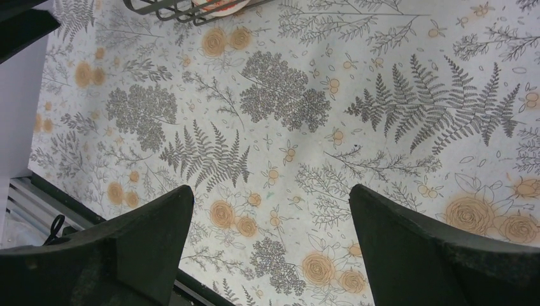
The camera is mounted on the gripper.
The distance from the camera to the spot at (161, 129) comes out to 42.2 cm.
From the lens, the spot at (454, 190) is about 27.7 cm away.
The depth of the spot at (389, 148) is 29.8 cm.
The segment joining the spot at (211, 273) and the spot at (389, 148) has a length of 29.8 cm.
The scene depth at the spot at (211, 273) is 39.8 cm.
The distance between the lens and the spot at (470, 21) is 26.4 cm.
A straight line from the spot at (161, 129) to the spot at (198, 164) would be 8.6 cm long.
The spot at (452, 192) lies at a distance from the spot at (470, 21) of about 16.8 cm.
